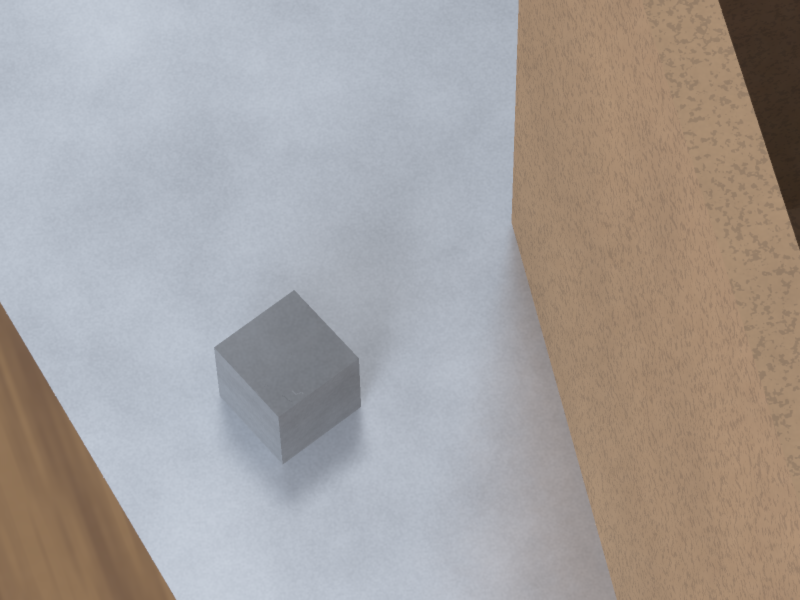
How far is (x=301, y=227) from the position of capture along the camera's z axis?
0.876 m

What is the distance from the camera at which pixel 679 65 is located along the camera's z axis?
0.635 m

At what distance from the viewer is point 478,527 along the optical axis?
834 millimetres

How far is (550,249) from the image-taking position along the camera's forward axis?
81.8cm

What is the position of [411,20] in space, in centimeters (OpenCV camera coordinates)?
(0.3, -7.3, 90.6)

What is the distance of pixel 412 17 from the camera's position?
0.907 meters

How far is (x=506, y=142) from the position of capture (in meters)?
0.887

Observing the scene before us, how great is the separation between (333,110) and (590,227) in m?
0.155

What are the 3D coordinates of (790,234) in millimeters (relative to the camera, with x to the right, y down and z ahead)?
(69, -12, 617)

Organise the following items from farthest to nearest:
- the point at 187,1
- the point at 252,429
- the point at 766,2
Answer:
1. the point at 187,1
2. the point at 252,429
3. the point at 766,2

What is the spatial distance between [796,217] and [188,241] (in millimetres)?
152

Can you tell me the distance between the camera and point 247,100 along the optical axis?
0.895 metres

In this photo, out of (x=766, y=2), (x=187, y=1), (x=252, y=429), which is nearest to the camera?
(x=766, y=2)

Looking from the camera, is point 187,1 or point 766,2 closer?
point 766,2

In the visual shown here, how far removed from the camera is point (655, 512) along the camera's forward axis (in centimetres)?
74.2

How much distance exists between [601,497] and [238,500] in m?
0.089

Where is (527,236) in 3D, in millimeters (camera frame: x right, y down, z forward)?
(31, -16, 852)

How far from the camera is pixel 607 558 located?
82.6 cm

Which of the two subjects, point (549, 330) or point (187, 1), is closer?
point (549, 330)

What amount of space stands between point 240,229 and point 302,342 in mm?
55

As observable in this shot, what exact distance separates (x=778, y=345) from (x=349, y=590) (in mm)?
241

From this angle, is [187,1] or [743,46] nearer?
[743,46]

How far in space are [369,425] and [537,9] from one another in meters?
0.130
